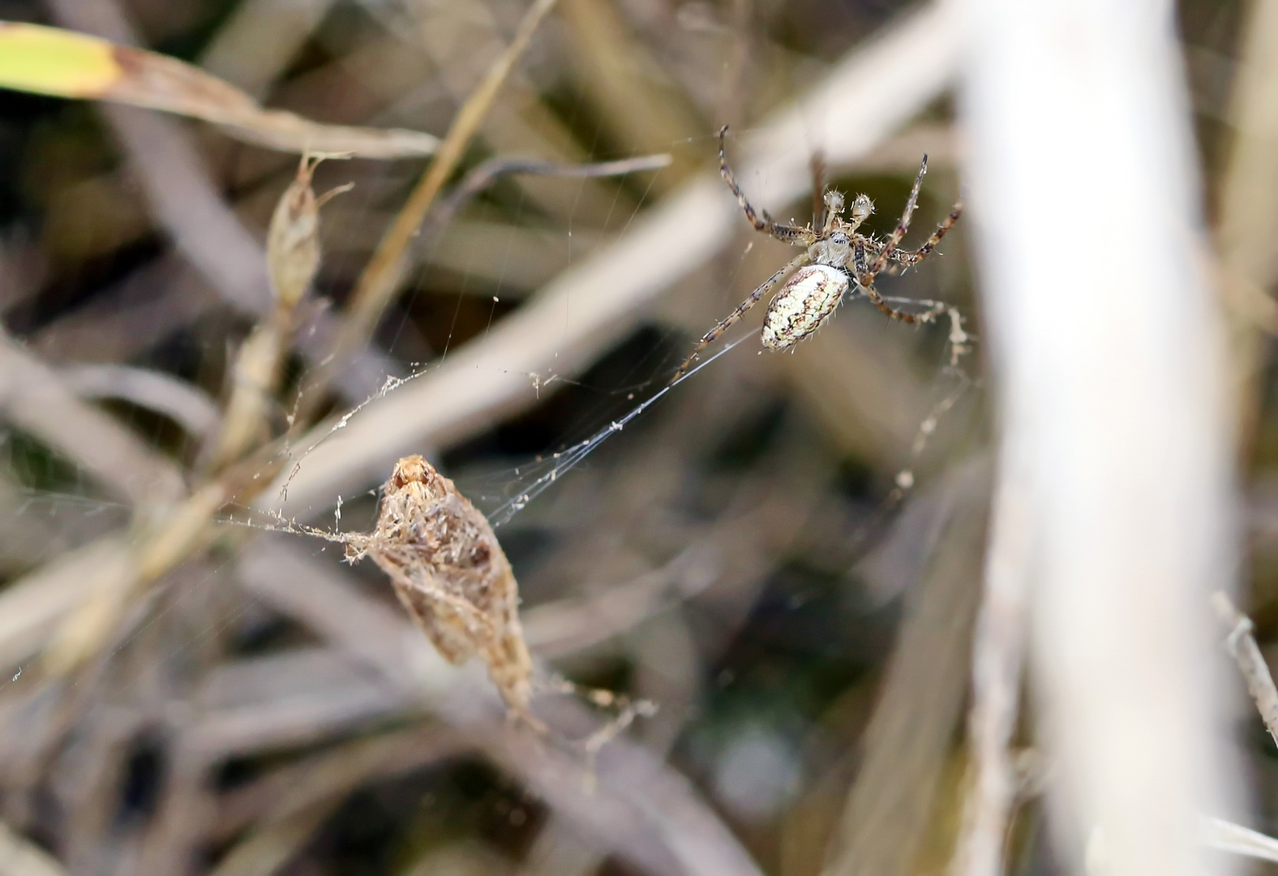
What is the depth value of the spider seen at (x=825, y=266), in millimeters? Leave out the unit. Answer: 60
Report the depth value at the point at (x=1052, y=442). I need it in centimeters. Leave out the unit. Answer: 4.7
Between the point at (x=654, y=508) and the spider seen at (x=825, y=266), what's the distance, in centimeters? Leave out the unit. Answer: 1.6
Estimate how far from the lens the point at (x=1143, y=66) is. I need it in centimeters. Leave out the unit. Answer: 4.7
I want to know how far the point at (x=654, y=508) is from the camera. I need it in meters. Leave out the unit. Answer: 0.068
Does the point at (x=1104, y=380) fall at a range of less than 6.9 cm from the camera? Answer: yes
